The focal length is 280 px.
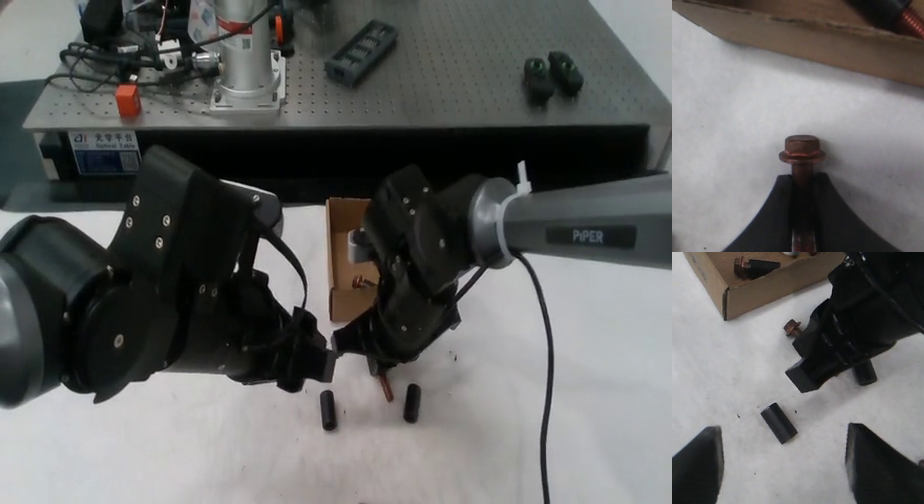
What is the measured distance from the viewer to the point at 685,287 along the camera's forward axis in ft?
0.900

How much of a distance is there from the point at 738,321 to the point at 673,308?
0.062 m

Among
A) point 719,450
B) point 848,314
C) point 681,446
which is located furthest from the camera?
point 681,446

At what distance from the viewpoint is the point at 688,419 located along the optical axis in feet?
0.777

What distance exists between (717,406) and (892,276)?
0.173 metres

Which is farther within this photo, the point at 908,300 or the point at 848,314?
the point at 848,314

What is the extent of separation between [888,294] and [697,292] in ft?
0.654

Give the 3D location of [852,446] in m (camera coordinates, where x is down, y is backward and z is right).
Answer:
(0.026, -0.112, 0.021)

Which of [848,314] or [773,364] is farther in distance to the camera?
[773,364]

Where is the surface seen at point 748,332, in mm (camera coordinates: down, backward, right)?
(-45, -275, -49)

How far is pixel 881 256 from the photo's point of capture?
14.7 centimetres

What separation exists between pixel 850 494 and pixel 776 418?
0.297ft

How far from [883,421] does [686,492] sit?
230mm

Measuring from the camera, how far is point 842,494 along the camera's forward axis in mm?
249

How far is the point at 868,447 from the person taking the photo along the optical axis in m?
0.096

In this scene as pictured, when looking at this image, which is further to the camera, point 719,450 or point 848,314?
point 848,314

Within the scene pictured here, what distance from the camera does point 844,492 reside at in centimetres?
25.0

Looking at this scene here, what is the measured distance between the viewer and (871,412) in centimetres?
27.9

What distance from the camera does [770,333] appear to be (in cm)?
28.0

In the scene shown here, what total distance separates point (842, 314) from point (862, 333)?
1.8 centimetres

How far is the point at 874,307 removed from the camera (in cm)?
16.4

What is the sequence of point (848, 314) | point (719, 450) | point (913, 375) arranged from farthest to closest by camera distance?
1. point (913, 375)
2. point (848, 314)
3. point (719, 450)

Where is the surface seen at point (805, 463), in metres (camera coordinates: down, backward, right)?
(0.074, -0.249, 0.006)
